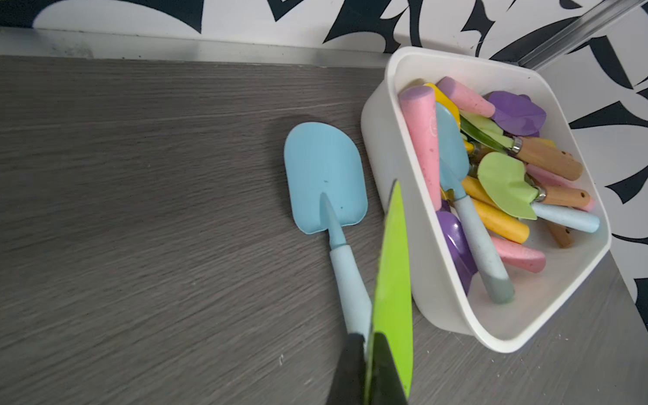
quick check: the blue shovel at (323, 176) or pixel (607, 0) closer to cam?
The blue shovel at (323, 176)
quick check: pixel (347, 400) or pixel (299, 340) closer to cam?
Pixel (347, 400)
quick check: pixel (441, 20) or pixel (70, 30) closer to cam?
Pixel (70, 30)
